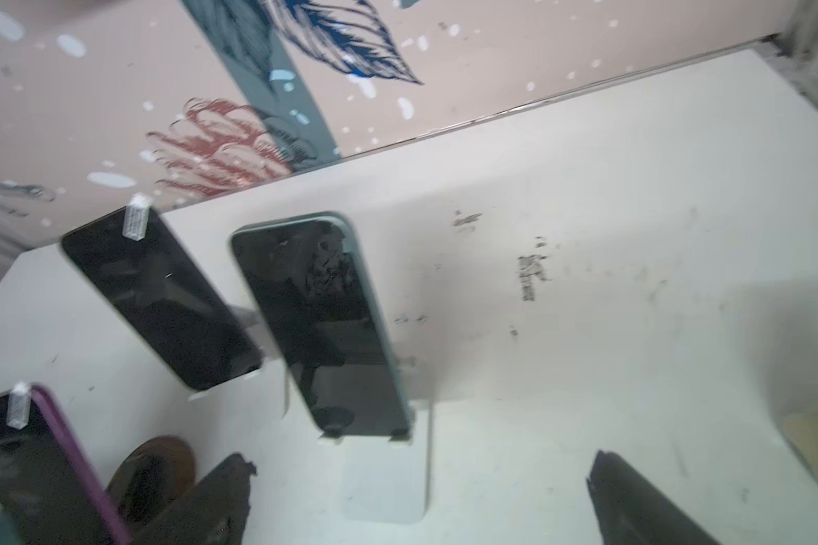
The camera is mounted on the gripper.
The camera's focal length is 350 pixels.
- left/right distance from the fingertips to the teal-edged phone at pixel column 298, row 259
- left by 6.5 centimeters
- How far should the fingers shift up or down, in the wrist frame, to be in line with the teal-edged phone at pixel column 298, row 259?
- up by 1.4 centimeters
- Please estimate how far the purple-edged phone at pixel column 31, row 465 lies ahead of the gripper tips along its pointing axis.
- ~9.2 centimeters
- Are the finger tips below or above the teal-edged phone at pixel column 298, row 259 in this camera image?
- below
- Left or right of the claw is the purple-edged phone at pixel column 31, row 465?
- left
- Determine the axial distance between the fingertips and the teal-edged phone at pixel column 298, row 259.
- ~10.0 centimeters
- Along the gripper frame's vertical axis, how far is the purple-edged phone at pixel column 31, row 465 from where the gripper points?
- down by 12.6 centimeters
